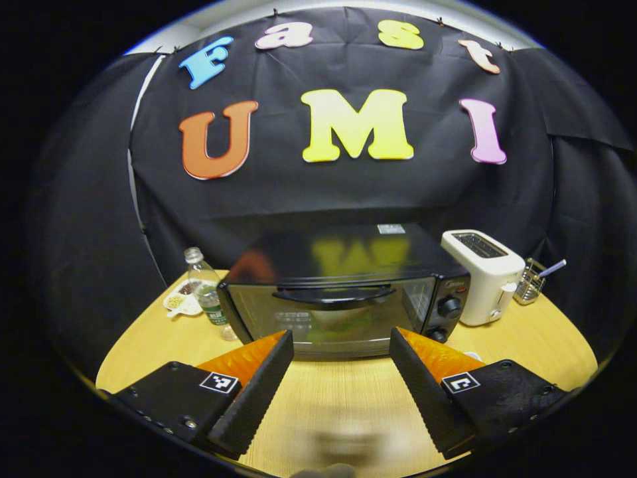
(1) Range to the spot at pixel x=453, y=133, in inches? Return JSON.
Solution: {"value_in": 20.5}
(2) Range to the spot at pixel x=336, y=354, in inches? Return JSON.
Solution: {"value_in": 11.2}
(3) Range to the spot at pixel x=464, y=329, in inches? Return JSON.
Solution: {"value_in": 11.8}
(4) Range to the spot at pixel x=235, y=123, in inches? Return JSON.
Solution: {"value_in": 22.0}
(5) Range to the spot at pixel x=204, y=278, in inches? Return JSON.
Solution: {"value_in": 12.3}
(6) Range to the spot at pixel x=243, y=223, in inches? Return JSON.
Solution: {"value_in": 26.1}
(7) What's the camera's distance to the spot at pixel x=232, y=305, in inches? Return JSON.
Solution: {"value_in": 10.0}
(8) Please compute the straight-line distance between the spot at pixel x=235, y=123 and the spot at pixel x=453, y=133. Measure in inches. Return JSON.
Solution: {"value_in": 28.4}
